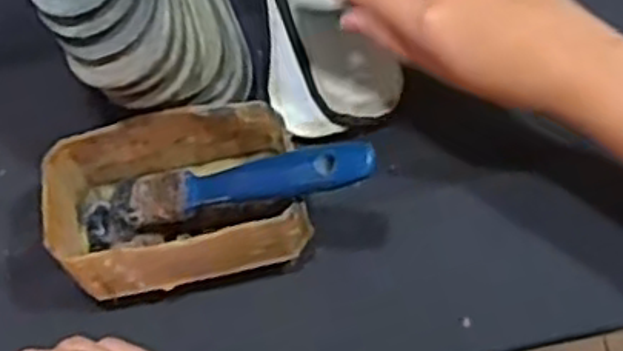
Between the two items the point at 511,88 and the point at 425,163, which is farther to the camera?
the point at 425,163

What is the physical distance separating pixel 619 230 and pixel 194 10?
0.851ft

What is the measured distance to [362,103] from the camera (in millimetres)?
502

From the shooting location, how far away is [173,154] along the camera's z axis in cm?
48.4

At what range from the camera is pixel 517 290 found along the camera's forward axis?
48.4 cm

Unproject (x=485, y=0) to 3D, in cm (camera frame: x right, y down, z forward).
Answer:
(7.8, -7.8, 39.8)

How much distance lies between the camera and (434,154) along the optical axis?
0.503 metres

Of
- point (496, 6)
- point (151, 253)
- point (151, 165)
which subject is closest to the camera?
point (496, 6)

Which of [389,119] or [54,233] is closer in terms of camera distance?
[54,233]

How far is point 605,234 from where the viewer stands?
491 mm

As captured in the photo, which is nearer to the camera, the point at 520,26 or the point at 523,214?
the point at 520,26

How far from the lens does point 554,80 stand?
40.1cm

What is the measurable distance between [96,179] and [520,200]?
0.772 ft

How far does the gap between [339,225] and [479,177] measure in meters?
0.083

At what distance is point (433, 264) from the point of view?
0.492 metres

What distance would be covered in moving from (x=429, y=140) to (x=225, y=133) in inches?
4.61

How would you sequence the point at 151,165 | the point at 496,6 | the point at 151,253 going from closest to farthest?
1. the point at 496,6
2. the point at 151,253
3. the point at 151,165

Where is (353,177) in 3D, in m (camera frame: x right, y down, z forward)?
(0.019, 0.001, 0.412)

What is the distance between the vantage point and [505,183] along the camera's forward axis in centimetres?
49.9

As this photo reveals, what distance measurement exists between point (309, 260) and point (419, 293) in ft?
0.206

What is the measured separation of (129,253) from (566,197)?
240mm

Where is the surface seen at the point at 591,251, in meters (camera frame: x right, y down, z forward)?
(0.154, 0.042, 0.488)

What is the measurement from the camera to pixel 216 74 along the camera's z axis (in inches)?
18.28
